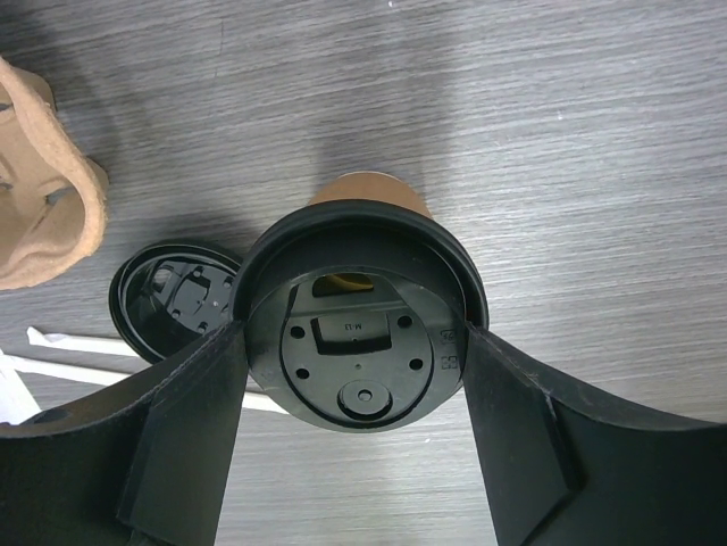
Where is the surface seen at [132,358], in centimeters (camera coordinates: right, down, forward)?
(-15.0, 5.4, 28.6)

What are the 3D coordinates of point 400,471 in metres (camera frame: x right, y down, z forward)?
(0.026, 0.143, 0.324)

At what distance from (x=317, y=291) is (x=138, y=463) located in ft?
0.234

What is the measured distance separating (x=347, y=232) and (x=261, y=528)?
1.094 feet

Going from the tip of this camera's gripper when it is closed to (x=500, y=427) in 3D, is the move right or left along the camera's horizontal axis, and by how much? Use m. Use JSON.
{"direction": "right", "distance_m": 0.036}

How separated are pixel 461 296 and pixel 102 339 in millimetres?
240

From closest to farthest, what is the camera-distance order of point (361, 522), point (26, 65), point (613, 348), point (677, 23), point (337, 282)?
point (337, 282), point (677, 23), point (26, 65), point (613, 348), point (361, 522)

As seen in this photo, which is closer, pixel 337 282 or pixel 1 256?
pixel 337 282

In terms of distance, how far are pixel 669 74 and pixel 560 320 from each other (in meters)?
0.130

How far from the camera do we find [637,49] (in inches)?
7.37

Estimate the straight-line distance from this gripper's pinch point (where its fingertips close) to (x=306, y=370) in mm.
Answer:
22

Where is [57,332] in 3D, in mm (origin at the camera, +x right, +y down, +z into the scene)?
(-195, 36, 280)

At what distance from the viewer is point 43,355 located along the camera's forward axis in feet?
0.951

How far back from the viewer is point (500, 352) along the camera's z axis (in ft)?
0.363

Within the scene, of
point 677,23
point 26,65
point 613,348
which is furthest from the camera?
point 613,348

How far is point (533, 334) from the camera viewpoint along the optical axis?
0.260 meters

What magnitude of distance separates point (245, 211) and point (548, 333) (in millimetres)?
184

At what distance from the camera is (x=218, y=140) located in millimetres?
216

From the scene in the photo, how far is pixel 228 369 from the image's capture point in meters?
0.123

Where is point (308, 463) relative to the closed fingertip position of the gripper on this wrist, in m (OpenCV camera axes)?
(-0.038, 0.119, 0.176)

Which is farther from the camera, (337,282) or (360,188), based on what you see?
(360,188)

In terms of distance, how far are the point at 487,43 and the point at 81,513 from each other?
0.206m

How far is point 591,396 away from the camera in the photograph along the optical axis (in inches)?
3.28

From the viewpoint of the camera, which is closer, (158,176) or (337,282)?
(337,282)

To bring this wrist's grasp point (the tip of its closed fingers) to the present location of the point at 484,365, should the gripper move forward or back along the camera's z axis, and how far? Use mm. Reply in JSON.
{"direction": "back", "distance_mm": 30}

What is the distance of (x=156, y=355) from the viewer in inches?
10.09

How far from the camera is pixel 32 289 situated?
0.870 ft
